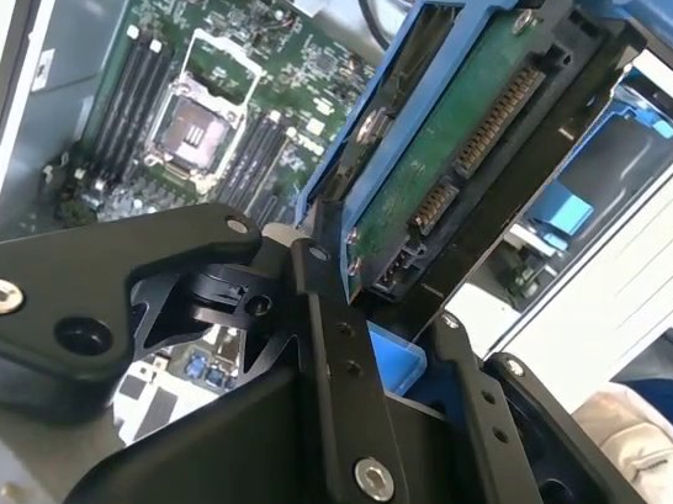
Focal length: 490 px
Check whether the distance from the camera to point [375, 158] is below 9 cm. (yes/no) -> No
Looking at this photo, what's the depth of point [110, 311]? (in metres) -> Its depth is about 0.072 m.
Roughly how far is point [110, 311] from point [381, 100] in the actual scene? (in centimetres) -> Approximately 13.3 cm.
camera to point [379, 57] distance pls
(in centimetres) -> I'd estimate 45.7 cm.
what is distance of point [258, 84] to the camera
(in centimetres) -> 46.0 cm, roughly.
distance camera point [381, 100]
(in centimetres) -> Around 17.8 cm.
